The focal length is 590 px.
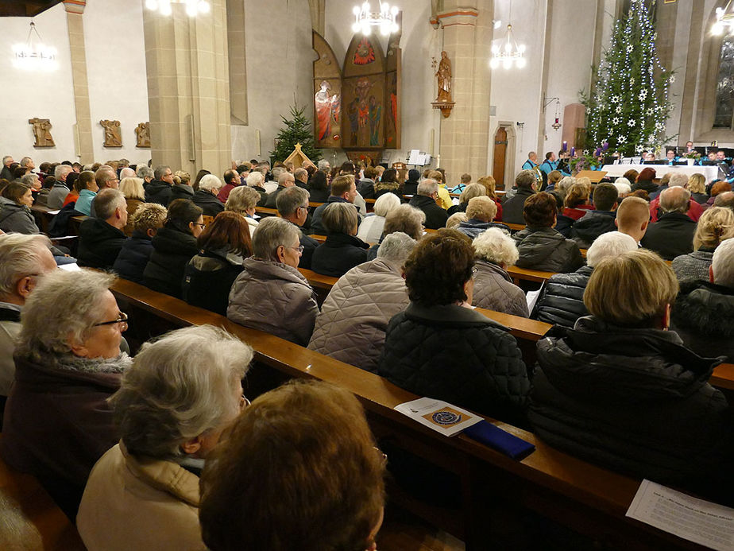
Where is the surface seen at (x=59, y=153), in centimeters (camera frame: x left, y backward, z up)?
(744, -1431, 297)

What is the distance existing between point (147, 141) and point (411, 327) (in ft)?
49.1

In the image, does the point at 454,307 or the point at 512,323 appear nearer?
the point at 454,307

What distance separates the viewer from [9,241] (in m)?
2.81

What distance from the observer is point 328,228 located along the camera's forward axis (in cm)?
441

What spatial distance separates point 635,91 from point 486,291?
17246 millimetres

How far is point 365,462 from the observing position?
95 centimetres

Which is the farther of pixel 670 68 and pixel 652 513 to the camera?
pixel 670 68

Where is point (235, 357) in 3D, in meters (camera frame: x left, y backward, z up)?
(0.35, -1.56, -0.22)

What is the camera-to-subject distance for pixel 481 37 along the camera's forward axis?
13.2 m

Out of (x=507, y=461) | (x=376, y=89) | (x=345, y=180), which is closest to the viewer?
(x=507, y=461)

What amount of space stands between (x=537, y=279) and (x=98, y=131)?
1356 centimetres

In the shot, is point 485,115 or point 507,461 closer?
point 507,461

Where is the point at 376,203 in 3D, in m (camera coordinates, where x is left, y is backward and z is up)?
(-0.09, -5.92, 0.72)

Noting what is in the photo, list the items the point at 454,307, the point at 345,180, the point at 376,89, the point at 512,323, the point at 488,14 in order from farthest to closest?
1. the point at 376,89
2. the point at 488,14
3. the point at 345,180
4. the point at 512,323
5. the point at 454,307

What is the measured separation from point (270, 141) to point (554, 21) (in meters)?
9.77

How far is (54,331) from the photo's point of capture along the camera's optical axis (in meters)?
1.90

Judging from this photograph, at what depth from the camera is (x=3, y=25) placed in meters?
13.2

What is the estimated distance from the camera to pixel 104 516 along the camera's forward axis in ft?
4.56

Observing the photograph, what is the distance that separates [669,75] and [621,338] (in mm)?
19668

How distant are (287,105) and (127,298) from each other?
46.8 ft

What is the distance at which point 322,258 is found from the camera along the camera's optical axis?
4.54 meters

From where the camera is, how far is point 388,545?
2.32m
